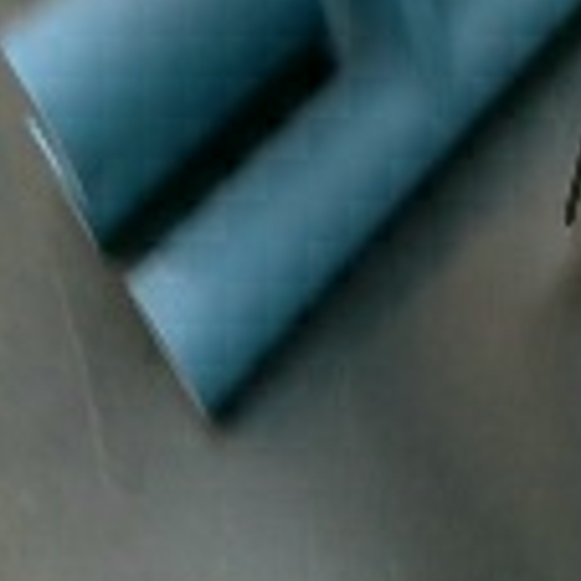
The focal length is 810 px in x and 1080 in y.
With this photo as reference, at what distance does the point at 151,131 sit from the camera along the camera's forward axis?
4.39 inches

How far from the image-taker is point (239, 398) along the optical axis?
0.427ft

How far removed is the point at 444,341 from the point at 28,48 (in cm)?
7.0

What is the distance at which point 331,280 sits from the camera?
5.36 inches

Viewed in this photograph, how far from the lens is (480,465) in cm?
12.1

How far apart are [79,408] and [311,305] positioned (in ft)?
0.126

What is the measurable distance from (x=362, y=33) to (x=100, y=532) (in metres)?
0.070

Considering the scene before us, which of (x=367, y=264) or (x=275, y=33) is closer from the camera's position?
(x=275, y=33)

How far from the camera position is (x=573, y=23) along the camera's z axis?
153 mm

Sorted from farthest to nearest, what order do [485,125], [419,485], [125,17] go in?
[485,125] → [419,485] → [125,17]

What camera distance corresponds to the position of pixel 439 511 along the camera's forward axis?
4.70 inches

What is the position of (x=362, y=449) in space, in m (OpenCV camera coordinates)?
(0.011, 0.018, 0.124)

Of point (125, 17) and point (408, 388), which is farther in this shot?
point (408, 388)

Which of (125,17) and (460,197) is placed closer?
(125,17)

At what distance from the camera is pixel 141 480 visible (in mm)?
127

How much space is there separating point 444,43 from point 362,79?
0.014m

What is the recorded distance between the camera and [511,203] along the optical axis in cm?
13.8

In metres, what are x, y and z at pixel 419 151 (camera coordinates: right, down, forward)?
(0.021, -0.017, 0.127)

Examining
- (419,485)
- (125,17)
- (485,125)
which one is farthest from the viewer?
(485,125)

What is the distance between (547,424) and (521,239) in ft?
0.084

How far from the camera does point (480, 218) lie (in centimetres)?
13.8

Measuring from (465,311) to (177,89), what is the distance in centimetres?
5.5

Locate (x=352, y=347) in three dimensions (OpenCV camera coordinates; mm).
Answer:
(10, 7, 131)
